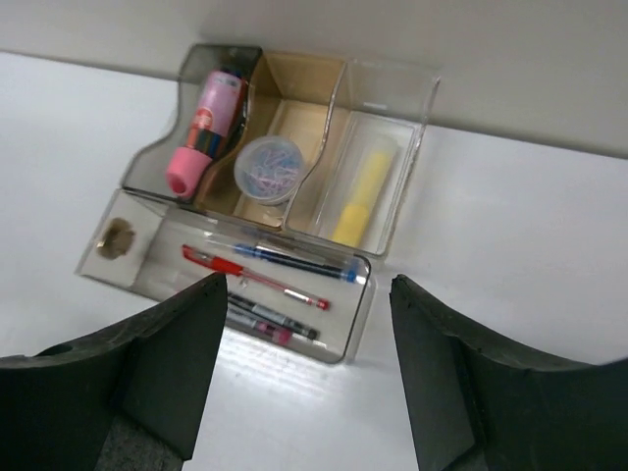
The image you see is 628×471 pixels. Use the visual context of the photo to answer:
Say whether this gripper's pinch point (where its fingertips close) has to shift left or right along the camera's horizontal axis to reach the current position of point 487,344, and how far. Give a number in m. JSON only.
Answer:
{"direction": "right", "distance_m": 0.040}

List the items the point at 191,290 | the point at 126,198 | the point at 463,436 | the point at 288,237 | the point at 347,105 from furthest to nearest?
the point at 347,105 → the point at 126,198 → the point at 288,237 → the point at 191,290 → the point at 463,436

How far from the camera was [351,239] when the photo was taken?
0.326 meters

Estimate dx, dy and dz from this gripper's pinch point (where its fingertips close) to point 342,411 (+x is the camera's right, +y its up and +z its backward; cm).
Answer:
(2.2, -12.0, -14.8)

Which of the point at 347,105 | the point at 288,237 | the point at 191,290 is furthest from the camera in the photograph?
the point at 347,105

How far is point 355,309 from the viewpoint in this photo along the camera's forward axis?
1.051ft

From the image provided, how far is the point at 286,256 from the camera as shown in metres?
0.339

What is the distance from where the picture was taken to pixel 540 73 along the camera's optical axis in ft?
0.887

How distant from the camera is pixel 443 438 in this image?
8.3 centimetres

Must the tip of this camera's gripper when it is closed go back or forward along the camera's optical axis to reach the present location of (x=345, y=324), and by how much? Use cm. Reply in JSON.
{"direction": "forward", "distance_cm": 16.9}

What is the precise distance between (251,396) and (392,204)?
7.94 inches

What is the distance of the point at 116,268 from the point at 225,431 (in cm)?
17.0

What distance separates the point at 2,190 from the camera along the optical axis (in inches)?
17.33

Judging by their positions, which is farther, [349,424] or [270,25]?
[270,25]

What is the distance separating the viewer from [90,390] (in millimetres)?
63

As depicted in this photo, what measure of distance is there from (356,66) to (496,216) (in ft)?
0.569

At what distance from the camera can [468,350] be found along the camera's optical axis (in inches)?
2.99

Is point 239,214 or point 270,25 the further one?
point 239,214

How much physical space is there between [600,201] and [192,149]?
353 mm

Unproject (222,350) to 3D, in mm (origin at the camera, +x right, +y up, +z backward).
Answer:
(-87, -102, -331)

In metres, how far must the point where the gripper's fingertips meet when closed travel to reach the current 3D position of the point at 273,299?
0.193

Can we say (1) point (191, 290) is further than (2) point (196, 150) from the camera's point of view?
No

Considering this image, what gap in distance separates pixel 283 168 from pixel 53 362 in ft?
0.887

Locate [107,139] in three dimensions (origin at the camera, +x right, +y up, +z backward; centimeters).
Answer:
(-24.5, 10.6, -43.5)

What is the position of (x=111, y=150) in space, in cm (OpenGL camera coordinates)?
(-23.7, 9.2, -42.9)

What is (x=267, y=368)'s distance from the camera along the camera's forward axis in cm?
31.9

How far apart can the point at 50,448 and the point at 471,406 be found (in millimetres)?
68
